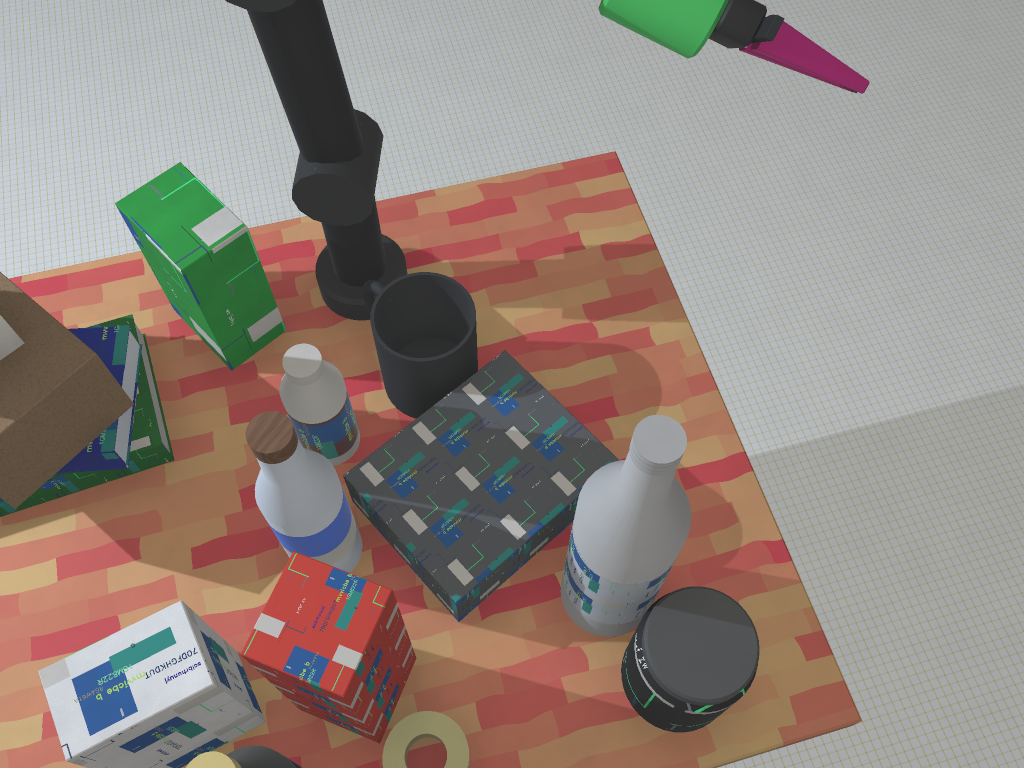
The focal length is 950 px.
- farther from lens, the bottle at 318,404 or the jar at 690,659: The bottle
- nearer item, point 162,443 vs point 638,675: Point 638,675
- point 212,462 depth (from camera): 844 mm
